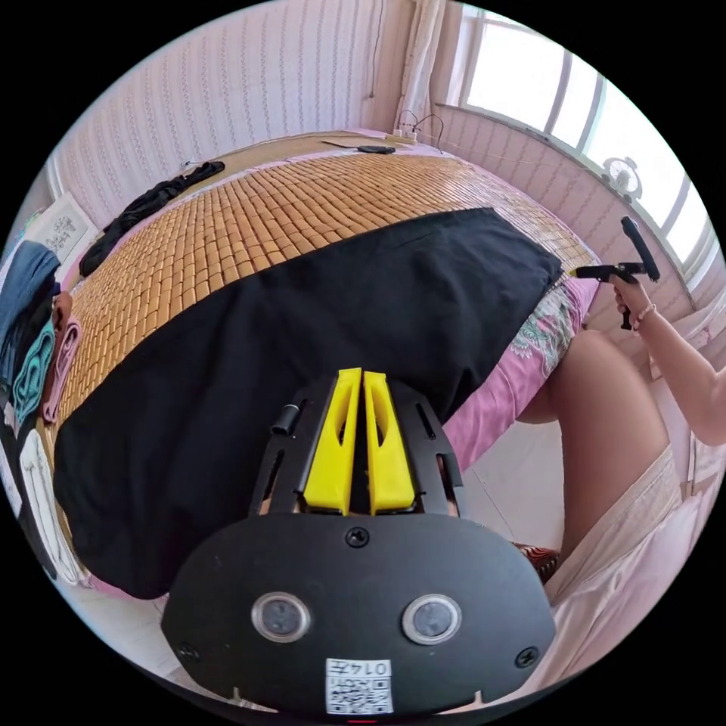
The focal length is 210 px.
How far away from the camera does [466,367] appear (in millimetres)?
194

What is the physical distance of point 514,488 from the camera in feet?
2.070

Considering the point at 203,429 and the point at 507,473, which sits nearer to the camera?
the point at 203,429

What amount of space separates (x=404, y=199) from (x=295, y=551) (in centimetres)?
55.5

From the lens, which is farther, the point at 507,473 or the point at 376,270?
the point at 507,473

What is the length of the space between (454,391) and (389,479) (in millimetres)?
143

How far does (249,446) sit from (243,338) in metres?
0.101

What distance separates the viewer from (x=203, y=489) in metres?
0.132

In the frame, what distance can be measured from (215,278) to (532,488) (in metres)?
1.158

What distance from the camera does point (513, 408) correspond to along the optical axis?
0.220 meters

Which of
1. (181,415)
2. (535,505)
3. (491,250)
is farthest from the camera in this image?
(535,505)

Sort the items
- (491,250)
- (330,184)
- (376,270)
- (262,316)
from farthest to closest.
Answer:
(330,184) → (491,250) → (376,270) → (262,316)

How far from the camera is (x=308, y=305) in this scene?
212mm

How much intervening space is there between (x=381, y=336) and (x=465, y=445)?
139mm

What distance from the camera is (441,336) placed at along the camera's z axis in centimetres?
21.0

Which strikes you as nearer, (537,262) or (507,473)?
(537,262)

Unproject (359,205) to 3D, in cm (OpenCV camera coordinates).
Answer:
(-1.1, -33.4, 35.5)

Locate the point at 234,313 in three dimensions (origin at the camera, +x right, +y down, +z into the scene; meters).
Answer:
(-0.136, -0.060, 0.194)

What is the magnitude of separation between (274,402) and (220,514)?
0.361 ft

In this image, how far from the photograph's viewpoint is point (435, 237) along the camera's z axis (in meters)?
0.289

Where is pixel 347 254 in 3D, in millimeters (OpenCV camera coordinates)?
(-22, -148, 247)

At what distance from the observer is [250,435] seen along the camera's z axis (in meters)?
0.157

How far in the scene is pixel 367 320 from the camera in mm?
215
